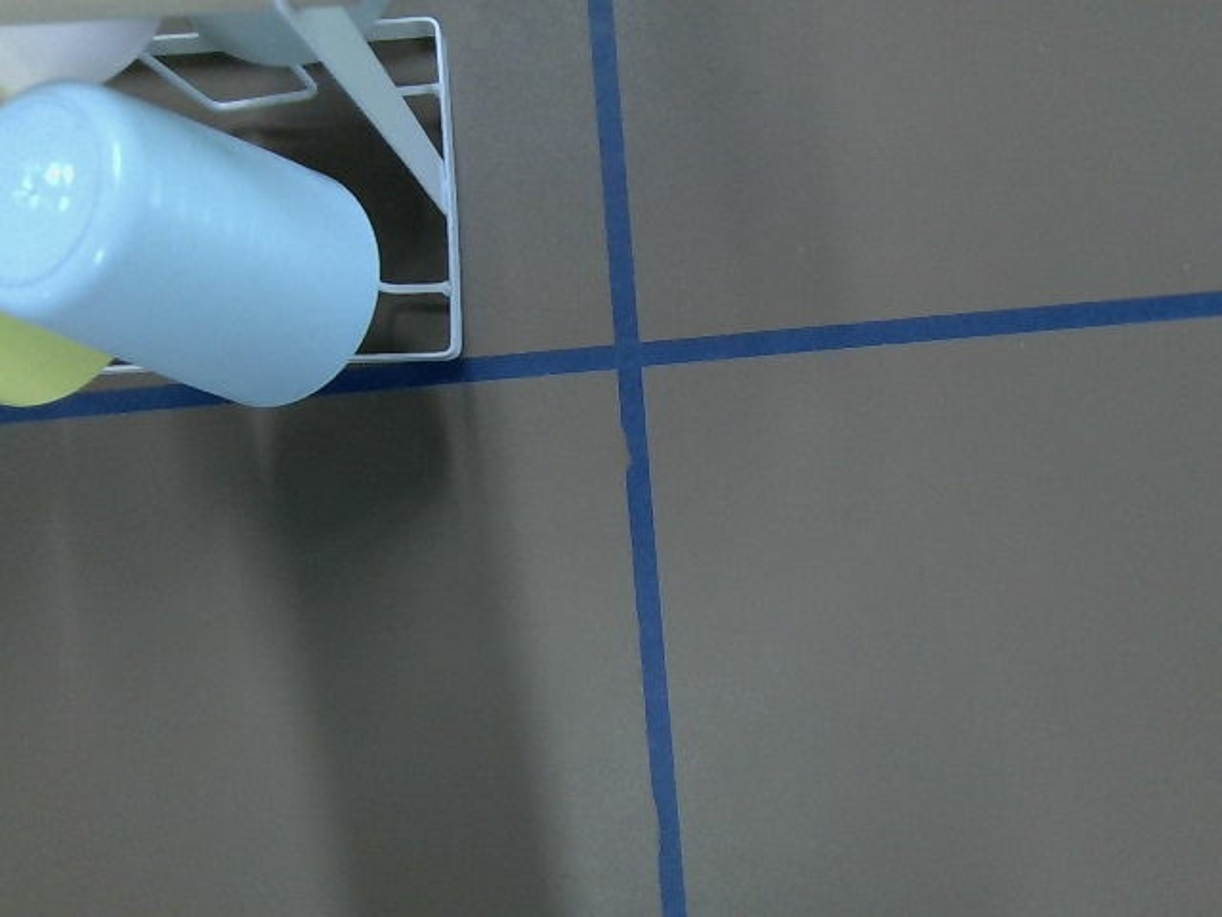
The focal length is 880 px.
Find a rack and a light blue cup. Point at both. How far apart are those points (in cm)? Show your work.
Rack: at (443, 203), depth ≈ 34.1 cm
Light blue cup: at (191, 241), depth ≈ 20.6 cm
Gap in the image plane ≈ 5.8 cm
Depth gap = 34.1 - 20.6 = 13.5 cm
Straight-line distance = √(gap in the image plane² + depth gap²) = √(5.8² + 13.5²) = 14.7 cm
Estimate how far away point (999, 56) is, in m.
0.349
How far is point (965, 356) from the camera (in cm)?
35.2
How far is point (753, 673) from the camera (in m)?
0.356
